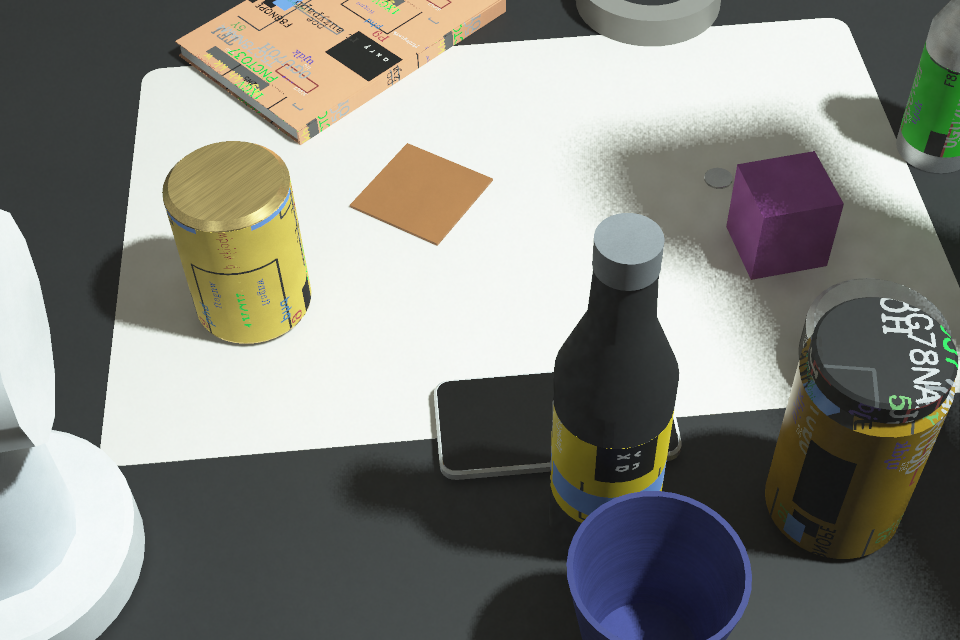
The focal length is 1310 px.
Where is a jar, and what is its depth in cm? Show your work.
Location: (859, 425)
Edges: (789, 397), (927, 457)
Span in pixels = sqrt((927 - 789)^2 + (457 - 397)^2) = 150 px
Actual span: about 7.3 cm
Distance from the camera = focal length * actual span / span in pixels = 1310 * 7.3 / 150 = 63.8 cm
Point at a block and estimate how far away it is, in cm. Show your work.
Location: (783, 215)
Edges: (774, 158), (795, 271)
Span in pixels = sqrt((795 - 774)^2 + (271 - 158)^2) = 115 px
Actual span: about 7.4 cm
Distance from the camera = focal length * actual span / span in pixels = 1310 * 7.4 / 115 = 84.3 cm
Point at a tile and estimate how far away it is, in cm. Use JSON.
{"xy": [421, 193], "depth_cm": 90.0}
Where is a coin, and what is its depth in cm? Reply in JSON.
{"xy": [718, 178], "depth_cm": 90.3}
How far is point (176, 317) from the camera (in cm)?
83.7
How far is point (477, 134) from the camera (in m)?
0.94
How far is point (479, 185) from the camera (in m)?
0.90
